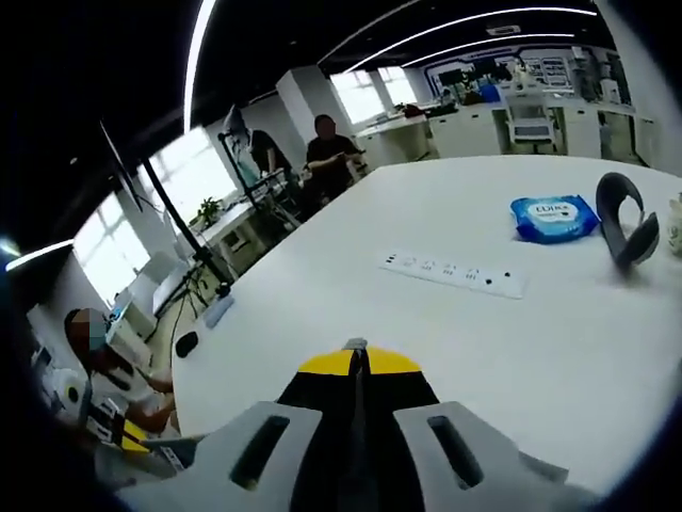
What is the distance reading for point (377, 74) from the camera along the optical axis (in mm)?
4776

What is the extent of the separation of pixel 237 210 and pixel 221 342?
2.176 metres

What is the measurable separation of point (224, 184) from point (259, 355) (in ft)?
14.466

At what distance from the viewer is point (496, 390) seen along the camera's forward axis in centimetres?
16.9

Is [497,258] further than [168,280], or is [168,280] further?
[168,280]

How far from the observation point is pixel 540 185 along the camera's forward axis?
1.317 ft

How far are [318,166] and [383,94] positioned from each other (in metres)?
4.658

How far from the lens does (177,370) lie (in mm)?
410

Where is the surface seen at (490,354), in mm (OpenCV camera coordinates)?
(163, 126, 208)

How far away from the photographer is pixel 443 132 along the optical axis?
84.64 inches

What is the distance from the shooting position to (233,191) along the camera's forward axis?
12.903 ft

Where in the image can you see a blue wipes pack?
[554, 217]

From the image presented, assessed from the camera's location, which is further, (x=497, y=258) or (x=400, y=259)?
(x=400, y=259)

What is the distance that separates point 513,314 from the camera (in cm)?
23.1

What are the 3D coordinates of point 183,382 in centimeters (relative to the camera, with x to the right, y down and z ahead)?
(-42.0, 33.3, 36.3)

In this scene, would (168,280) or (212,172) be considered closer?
(168,280)

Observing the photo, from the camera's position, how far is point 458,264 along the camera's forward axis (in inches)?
13.87

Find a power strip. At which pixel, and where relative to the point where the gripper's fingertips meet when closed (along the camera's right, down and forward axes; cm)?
(453, 273), offset (15.3, -1.4, 21.3)

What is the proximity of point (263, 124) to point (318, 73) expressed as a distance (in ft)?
5.057
